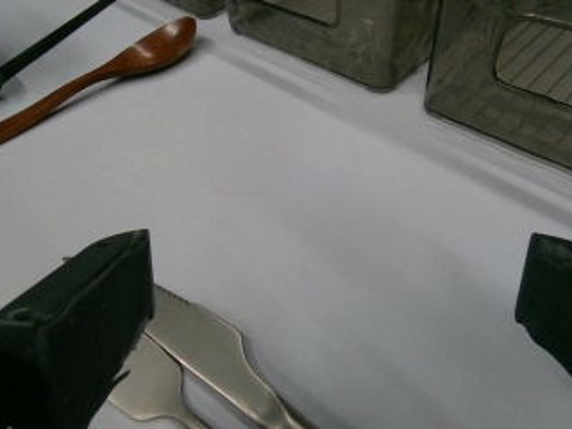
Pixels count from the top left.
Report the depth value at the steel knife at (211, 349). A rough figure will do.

14 cm

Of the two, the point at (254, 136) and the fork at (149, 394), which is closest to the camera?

the fork at (149, 394)

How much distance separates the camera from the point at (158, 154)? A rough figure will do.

22 cm

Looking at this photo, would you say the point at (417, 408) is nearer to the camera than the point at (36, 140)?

yes

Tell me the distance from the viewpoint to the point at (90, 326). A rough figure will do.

6 cm

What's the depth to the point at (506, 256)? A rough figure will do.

15 cm

